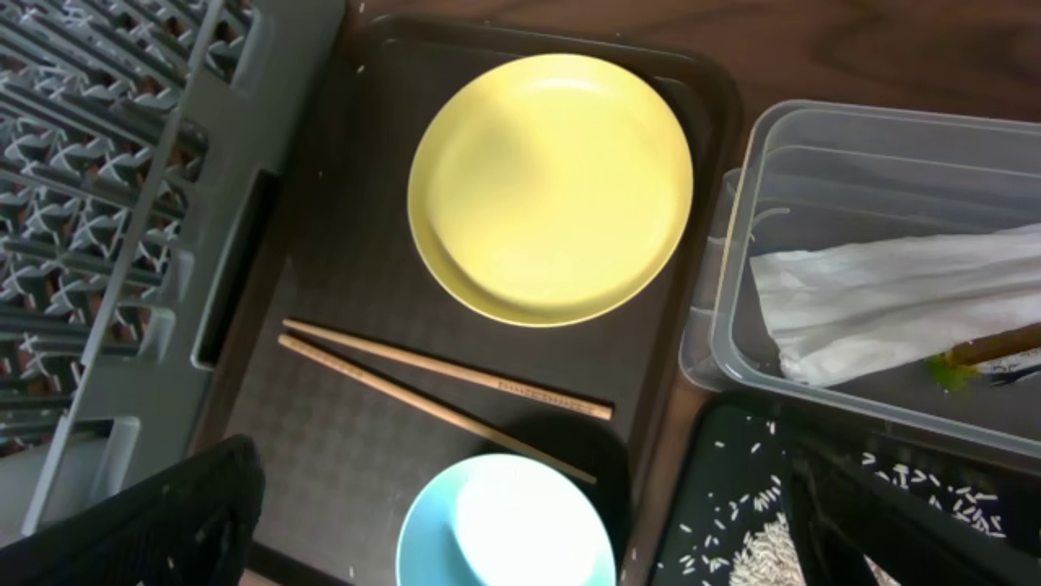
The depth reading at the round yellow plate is 36.1 centimeters.
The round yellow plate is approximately 18.8 centimeters in width.
